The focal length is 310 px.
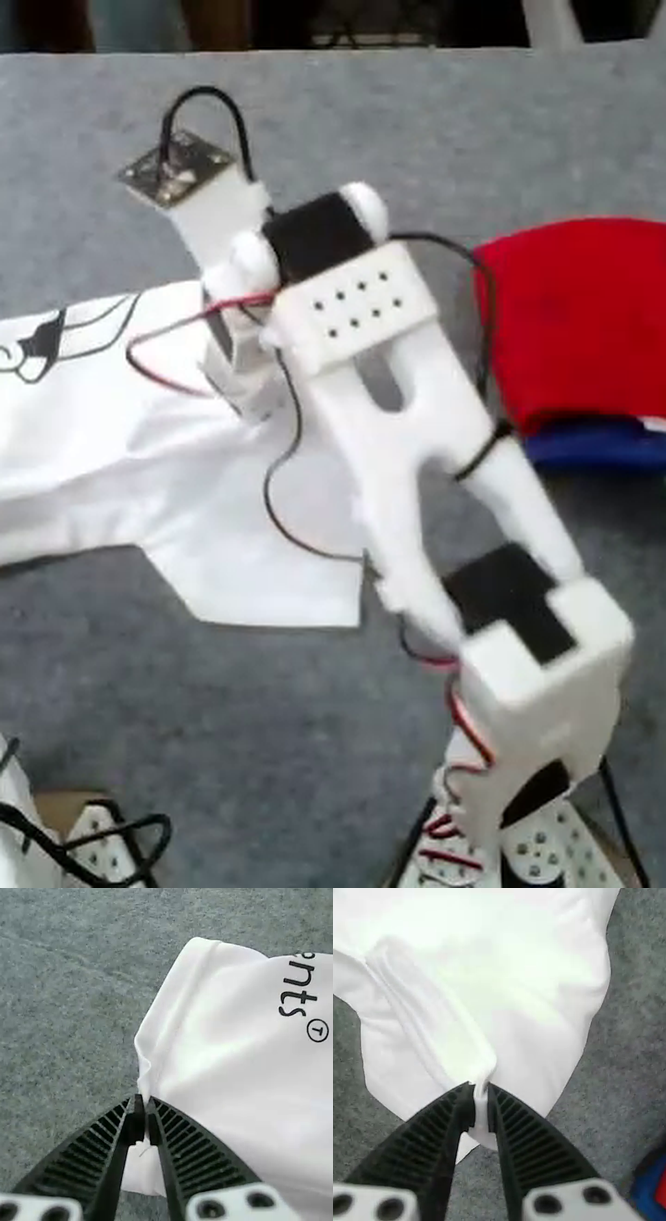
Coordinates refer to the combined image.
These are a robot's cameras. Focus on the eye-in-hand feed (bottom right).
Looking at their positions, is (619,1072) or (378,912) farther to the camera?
(619,1072)

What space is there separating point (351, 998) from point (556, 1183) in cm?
17.7

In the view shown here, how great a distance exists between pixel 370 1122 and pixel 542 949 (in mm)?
175

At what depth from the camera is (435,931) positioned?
0.617 ft

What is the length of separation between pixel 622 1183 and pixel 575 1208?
214 mm

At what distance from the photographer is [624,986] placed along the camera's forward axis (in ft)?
0.68

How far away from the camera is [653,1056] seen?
0.22 m

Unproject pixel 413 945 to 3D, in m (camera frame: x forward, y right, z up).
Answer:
(0.188, -0.051, 0.065)

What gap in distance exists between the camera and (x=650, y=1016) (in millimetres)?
213

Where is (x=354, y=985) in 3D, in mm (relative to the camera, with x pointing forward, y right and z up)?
(197, -90, 43)

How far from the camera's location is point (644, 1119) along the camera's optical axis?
23.8 centimetres

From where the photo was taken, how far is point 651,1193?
0.21m

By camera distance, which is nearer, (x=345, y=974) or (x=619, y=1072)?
(x=345, y=974)

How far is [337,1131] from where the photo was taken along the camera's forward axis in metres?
0.24

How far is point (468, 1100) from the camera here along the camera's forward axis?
0.394ft

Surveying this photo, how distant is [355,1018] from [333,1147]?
0.349ft

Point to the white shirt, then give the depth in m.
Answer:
(489, 971), 0.194 m

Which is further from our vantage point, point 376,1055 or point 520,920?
point 376,1055
